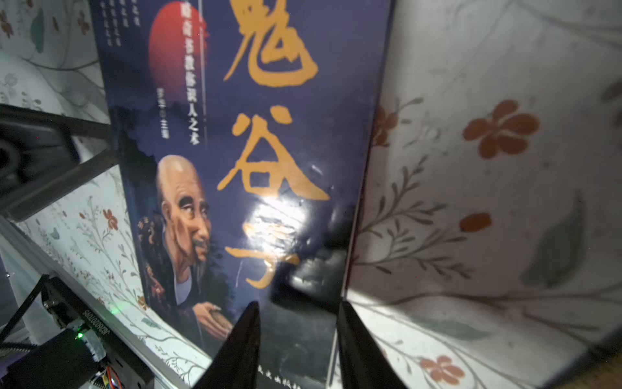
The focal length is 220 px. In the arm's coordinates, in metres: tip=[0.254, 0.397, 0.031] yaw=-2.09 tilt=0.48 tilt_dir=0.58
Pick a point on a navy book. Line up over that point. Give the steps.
Navy book: pixel (256, 152)
Going straight down, the gripper lands at: (307, 308)
Gap right in the image ≈ -0.020 m
Gap up in the image ≈ 0.066 m
Image right, in the arm's axes = (cos(yaw), sin(yaw)) = (cos(-2.09), sin(-2.09)) = (-0.496, -0.868)
Image up, in the arm's axes = (-sin(yaw), cos(yaw)) = (0.868, -0.496)
Move = gap right · image right + gap up · image up = -0.020 · (-0.496, -0.868) + 0.066 · (0.868, -0.496) = (0.067, -0.015) m
Goal = tip + move = (0.254, 0.397) + (0.067, -0.015) = (0.321, 0.382) m
Length of the move = √(0.067² + (-0.015)²) = 0.069 m
Lined up already (within 0.02 m)? 0.069 ≥ 0.02, so no
